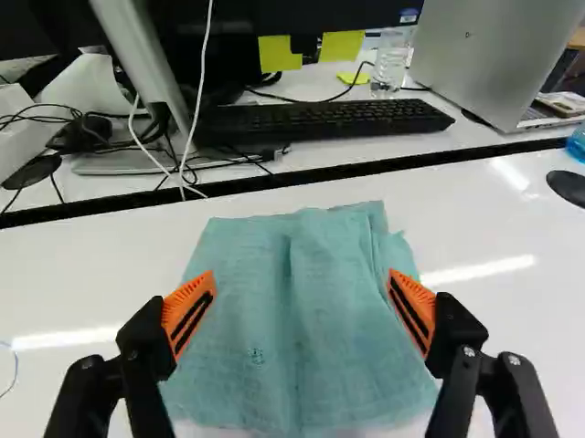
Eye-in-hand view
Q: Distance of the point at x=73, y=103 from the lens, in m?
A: The point at x=73, y=103 sits about 0.384 meters away.
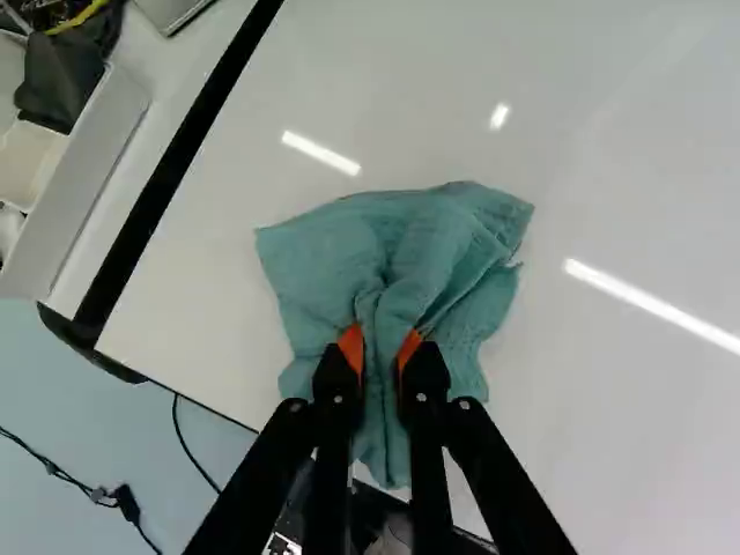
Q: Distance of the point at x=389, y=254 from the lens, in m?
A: The point at x=389, y=254 sits about 0.172 meters away.
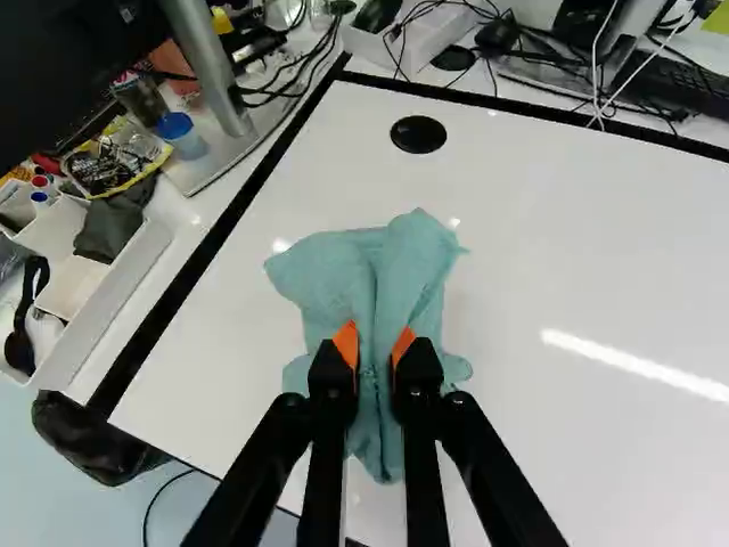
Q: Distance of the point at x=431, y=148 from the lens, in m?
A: The point at x=431, y=148 sits about 0.414 meters away.
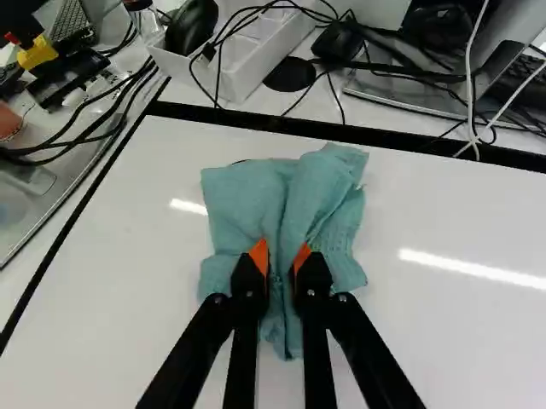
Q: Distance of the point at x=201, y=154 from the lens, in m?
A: The point at x=201, y=154 sits about 0.265 meters away.
